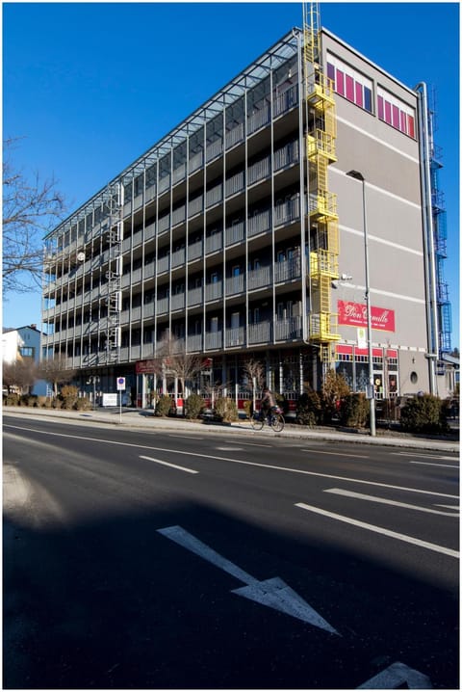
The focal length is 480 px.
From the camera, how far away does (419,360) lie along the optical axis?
102 feet

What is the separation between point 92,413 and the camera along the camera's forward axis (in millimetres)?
37344

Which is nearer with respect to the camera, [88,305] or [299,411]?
[299,411]

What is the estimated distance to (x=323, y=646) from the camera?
10.6ft

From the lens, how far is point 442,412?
18.5m

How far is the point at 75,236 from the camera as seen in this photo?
5631 cm

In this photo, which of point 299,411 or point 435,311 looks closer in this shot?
point 299,411

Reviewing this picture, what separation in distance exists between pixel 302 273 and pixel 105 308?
29.1 metres

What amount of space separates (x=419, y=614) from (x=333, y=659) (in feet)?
3.23

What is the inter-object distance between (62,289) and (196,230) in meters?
23.7

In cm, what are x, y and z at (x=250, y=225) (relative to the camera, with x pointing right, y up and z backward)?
(122, 745, -2975)

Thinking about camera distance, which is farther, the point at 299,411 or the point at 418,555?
the point at 299,411

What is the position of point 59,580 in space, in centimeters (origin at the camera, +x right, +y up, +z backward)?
(-159, -218, -448)

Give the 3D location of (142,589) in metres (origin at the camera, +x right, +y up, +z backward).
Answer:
(-0.77, -2.11, -4.20)

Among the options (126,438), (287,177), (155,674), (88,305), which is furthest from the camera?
(88,305)

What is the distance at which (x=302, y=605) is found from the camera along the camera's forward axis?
3.81 metres

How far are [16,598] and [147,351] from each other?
35.7 m

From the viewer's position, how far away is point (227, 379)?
32.5 metres

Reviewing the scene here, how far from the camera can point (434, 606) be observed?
380 cm

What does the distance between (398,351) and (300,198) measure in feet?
36.7

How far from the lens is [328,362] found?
2553 cm

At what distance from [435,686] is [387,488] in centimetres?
579

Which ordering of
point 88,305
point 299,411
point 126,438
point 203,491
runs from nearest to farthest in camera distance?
point 203,491
point 126,438
point 299,411
point 88,305
